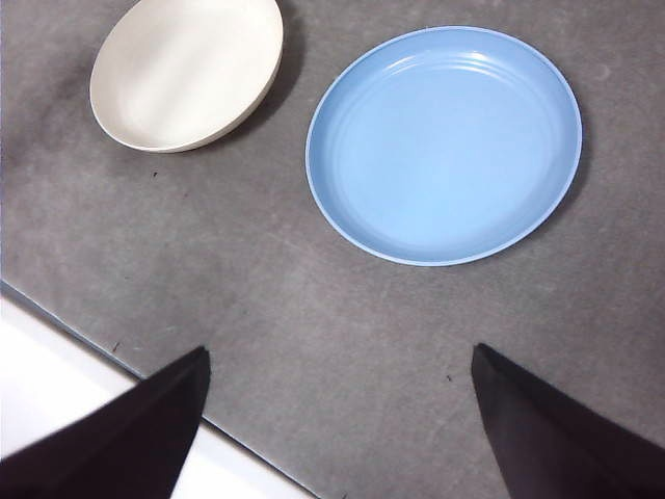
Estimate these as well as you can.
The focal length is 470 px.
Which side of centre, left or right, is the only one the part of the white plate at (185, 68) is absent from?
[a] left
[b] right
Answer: b
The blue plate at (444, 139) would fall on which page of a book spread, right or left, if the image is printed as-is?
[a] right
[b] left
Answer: a
